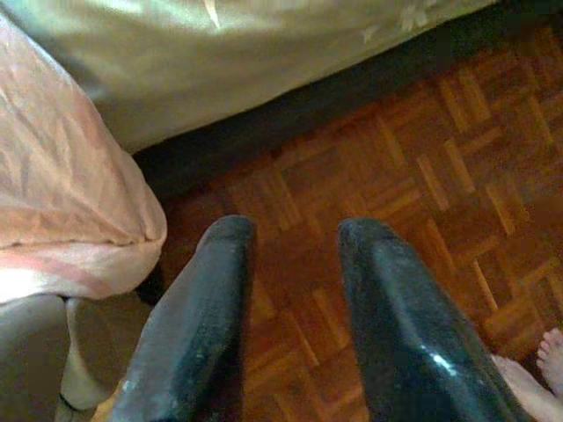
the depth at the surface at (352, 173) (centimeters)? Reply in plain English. Looking through the camera, the surface at (352, 173) is about 74.6 cm away.
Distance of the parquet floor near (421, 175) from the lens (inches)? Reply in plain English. The parquet floor near (421, 175) lies at roughly 31.4 in from the camera.
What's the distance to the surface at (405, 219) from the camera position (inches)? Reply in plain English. The estimated depth of the surface at (405, 219) from the camera is 30.6 in.
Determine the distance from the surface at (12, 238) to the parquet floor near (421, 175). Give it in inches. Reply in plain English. As the crow flies, the surface at (12, 238) to the parquet floor near (421, 175) is 30.0 in.
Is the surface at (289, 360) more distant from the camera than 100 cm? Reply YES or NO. NO
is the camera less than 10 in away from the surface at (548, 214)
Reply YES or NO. NO
